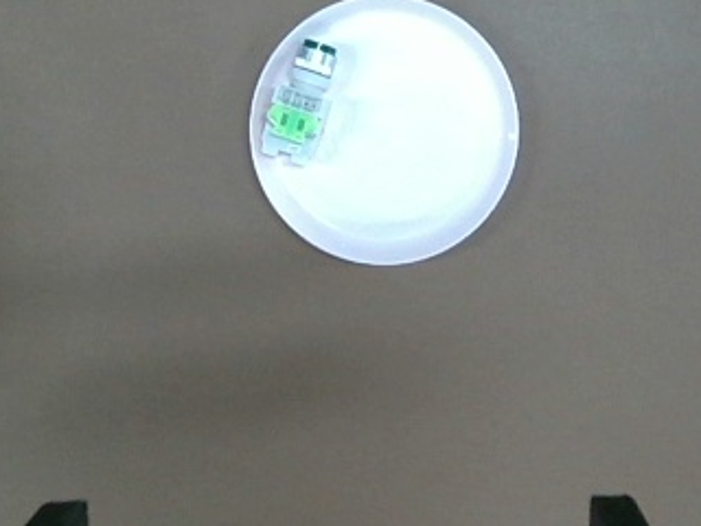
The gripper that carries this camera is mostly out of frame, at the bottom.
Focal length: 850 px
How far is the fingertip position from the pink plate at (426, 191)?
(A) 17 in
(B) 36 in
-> (A) 17 in
